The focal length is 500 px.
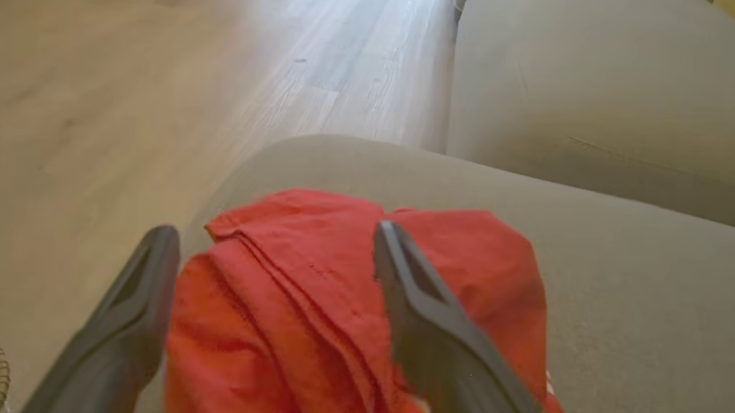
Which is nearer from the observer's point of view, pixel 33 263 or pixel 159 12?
pixel 33 263

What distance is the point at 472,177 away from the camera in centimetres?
41.9

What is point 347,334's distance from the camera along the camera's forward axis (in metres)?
0.194

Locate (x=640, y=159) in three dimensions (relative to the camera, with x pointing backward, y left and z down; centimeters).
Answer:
(-62.3, -30.7, -5.6)

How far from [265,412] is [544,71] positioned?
2.150 feet

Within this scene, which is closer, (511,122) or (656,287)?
(656,287)

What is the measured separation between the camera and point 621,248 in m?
0.376

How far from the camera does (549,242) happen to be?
36.6cm

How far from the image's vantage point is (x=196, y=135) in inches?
40.08

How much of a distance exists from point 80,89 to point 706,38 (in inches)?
50.68

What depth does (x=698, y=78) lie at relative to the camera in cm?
77.8

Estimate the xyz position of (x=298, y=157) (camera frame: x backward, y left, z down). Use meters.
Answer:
(-0.411, 0.057, -0.041)

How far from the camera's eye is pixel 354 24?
169.6cm

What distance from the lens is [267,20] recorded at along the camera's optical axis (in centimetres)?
157.2

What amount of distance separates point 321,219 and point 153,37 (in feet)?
4.334

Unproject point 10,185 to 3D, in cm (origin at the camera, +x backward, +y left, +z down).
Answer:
(-78.6, 63.7, -3.2)

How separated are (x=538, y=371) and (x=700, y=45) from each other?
0.916 m

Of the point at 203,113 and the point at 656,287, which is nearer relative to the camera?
the point at 656,287

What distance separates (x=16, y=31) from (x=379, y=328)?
150.1cm

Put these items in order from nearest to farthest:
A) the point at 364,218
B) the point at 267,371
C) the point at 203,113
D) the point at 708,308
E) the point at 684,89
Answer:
the point at 267,371 → the point at 364,218 → the point at 708,308 → the point at 684,89 → the point at 203,113

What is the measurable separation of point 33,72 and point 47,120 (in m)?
0.234

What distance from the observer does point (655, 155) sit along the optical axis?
0.625 meters

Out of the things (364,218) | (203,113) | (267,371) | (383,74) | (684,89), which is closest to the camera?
(267,371)
